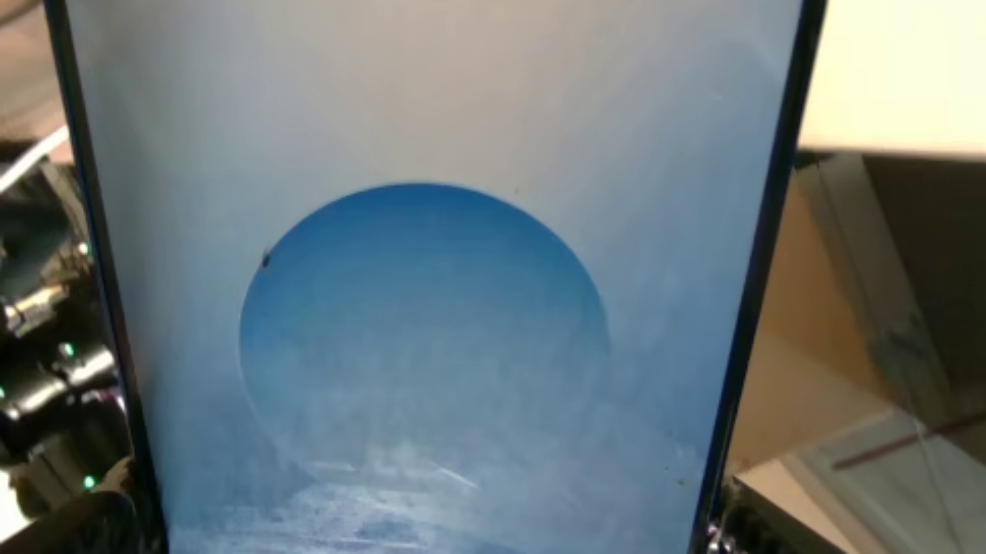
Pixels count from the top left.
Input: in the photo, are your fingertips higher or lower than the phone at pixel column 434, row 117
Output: Lower
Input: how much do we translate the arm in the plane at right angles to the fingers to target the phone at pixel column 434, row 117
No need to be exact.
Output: Right 0 cm / up 6 cm
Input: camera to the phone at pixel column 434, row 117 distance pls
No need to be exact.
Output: 7 cm
